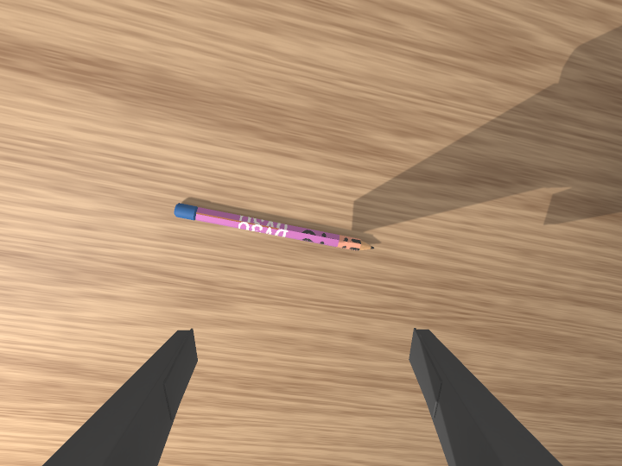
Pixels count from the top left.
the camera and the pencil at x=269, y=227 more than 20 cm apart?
no

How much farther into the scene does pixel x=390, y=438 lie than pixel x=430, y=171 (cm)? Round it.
Depth difference is 8 cm.

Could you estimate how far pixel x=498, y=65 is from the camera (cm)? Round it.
Estimated at 16 cm.

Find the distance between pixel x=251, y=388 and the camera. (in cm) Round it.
Maybe 22 cm.

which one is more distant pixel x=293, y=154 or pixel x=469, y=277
My answer is pixel x=469, y=277.

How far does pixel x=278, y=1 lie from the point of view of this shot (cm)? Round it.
Around 14 cm.

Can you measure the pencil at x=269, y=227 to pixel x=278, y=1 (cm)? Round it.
The distance is about 11 cm.

